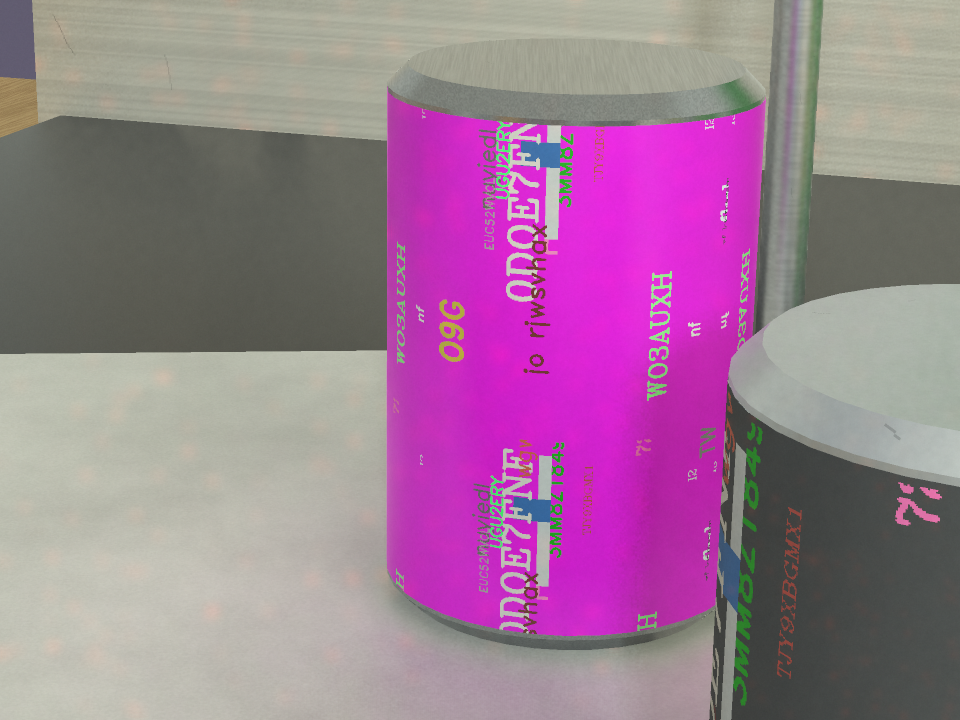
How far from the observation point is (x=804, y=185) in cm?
58.1

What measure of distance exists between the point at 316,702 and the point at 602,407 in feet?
0.251

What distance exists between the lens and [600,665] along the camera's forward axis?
40.0 cm

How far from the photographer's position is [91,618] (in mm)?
417

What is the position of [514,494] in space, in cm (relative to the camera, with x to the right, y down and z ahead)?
(0.7, 2.6, 39.3)

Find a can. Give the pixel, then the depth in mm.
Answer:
[565,332], 382 mm

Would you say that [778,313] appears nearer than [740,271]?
No

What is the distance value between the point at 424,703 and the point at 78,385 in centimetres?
20.8

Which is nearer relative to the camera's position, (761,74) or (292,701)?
(292,701)

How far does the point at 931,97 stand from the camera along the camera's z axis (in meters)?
0.848

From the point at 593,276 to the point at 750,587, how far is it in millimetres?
133

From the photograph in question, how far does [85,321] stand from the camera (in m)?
0.649

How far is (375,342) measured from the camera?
24.88 inches

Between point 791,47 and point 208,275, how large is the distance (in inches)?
9.07

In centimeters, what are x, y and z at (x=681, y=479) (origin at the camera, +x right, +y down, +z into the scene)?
(3.9, 2.3, 39.8)

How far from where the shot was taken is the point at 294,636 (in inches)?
16.14

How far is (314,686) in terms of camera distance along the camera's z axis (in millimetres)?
389

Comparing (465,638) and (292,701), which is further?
(465,638)
